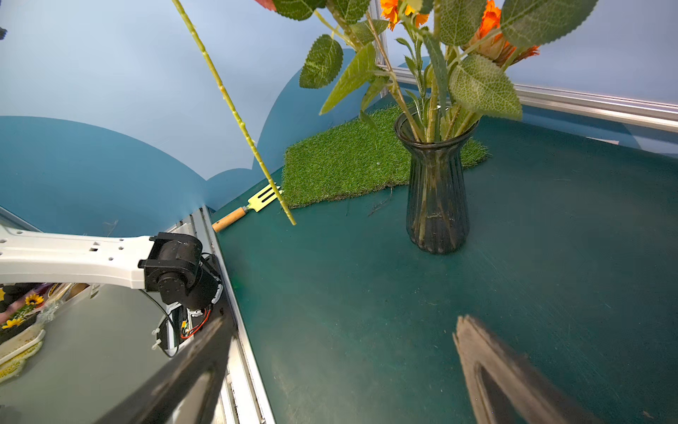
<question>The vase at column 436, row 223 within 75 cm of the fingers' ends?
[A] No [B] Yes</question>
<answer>[B] Yes</answer>
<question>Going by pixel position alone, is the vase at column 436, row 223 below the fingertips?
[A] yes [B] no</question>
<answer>[B] no</answer>
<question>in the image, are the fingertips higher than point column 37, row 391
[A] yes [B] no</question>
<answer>[A] yes</answer>
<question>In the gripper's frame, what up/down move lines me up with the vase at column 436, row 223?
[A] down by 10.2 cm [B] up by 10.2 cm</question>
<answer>[A] down by 10.2 cm</answer>
